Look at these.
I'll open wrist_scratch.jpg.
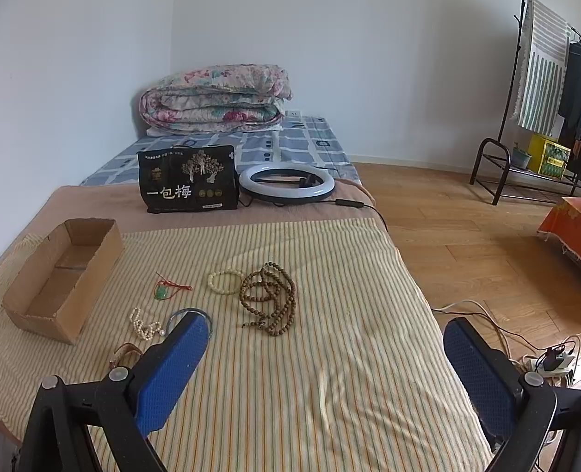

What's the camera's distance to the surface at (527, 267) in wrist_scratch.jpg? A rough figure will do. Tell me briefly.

1.0 m from the camera.

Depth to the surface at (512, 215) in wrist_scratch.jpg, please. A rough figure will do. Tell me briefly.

Roughly 1.4 m from the viewpoint.

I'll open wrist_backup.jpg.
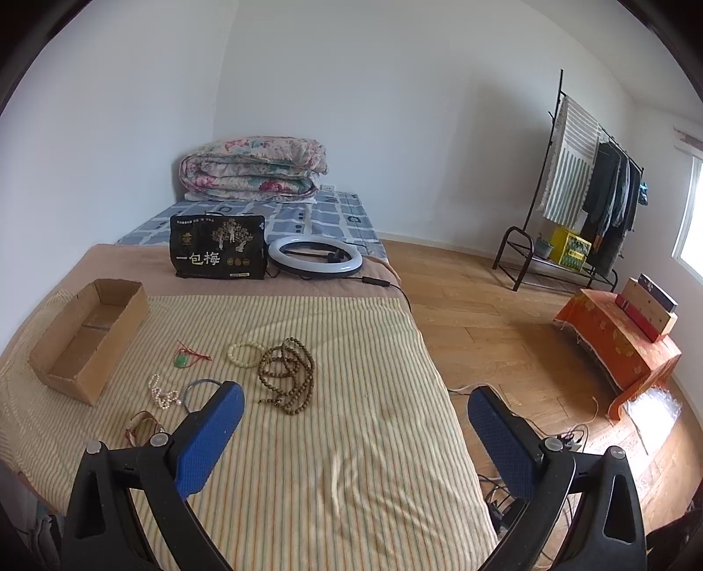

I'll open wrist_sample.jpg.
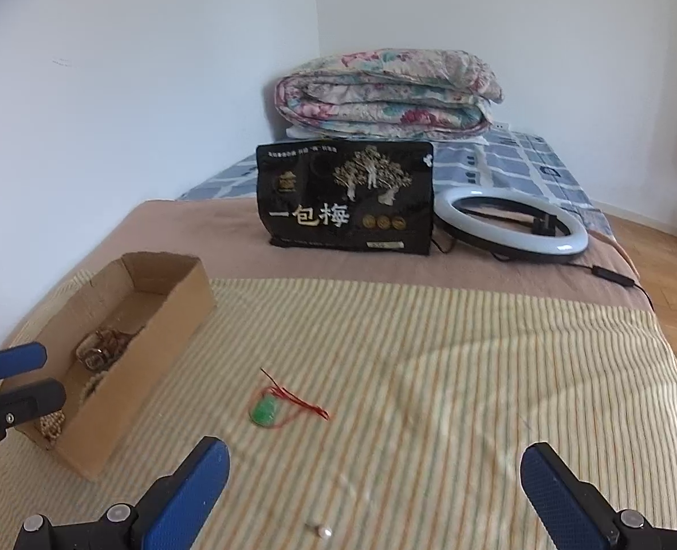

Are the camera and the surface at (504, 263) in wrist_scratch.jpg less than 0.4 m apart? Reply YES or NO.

NO

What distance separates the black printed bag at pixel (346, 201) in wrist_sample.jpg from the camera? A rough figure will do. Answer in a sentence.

I'd say 0.5 m.

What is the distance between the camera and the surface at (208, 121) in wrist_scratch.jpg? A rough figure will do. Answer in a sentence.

I'd estimate 1.2 m.

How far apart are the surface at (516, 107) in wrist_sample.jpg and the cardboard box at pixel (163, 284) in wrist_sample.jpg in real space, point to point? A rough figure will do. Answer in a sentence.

I'd say 1.5 m.

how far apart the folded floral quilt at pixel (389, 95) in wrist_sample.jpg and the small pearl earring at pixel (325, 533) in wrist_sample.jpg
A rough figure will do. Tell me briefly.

Close to 1.2 m.

